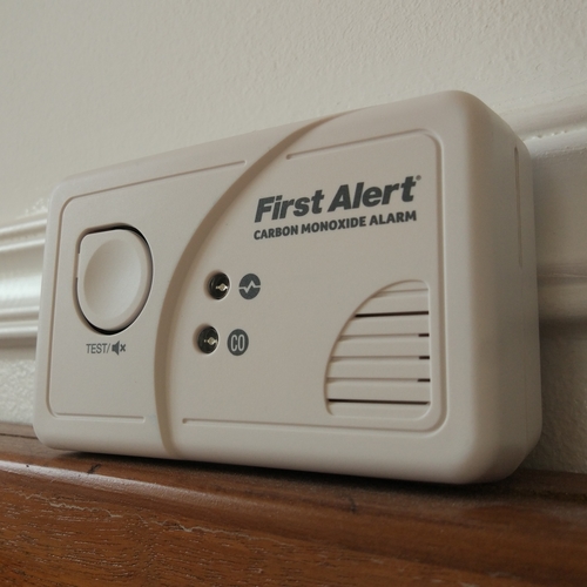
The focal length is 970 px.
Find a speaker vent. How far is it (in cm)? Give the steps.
Location: (384, 356)
Edges: (362, 415), (412, 282)
Span in the image = √((412 − 362)² + (415 − 282)²) = 142 px
Physical span ≈ 2.8 cm
Depth = focal length × physical span / span in the image = 970 × 2.8 / 142 = 19.1 cm
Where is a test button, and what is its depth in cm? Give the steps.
Location: (113, 277)
Edges: (108, 331), (117, 228)
Span in the image = √((117 − 108)² + (331 − 228)²) = 103 px
Physical span ≈ 2.5 cm
Depth = focal length × physical span / span in the image = 970 × 2.5 / 103 = 23.5 cm
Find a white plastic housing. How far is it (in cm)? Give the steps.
Location: (302, 301)
Edges: (41, 325), (534, 276)
Span in the image = √((534 − 41)² + (325 − 276)²) = 495 px
Physical span ≈ 10.2 cm
Depth = focal length × physical span / span in the image = 970 × 10.2 / 495 = 20.0 cm
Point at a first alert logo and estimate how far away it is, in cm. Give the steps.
Location: (335, 206)
Edges: (255, 221), (413, 196)
Span in the image = √((413 − 255)² + (221 − 196)²) = 160 px
Physical span ≈ 3.3 cm
Depth = focal length × physical span / span in the image = 970 × 3.3 / 160 = 20.0 cm
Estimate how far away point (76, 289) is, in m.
0.235
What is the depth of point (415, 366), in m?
0.185
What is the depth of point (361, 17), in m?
0.256
